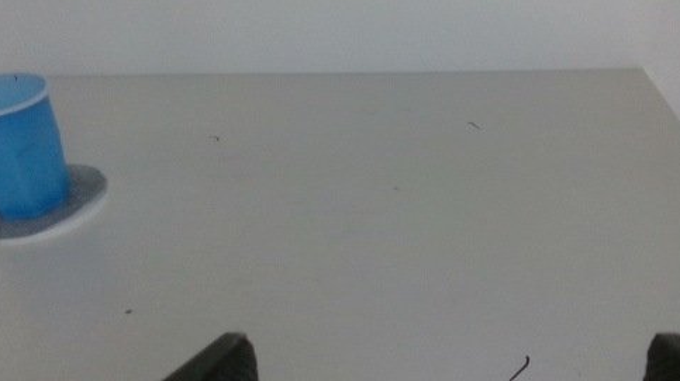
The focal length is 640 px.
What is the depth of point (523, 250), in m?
0.382
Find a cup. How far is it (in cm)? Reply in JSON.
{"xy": [14, 144], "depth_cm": 38.6}
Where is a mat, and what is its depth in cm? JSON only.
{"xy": [85, 190], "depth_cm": 45.1}
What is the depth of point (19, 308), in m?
0.348
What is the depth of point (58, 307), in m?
0.349
